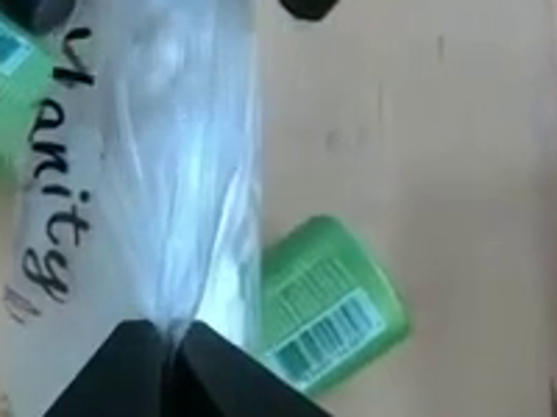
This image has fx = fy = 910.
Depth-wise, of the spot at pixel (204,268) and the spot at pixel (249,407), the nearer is the spot at pixel (249,407).
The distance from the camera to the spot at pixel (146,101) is 0.12 m.
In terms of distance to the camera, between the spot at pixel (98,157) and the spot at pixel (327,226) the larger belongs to the spot at pixel (327,226).
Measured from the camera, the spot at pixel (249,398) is 0.08 m away.
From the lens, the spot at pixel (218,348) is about 0.10 m away.
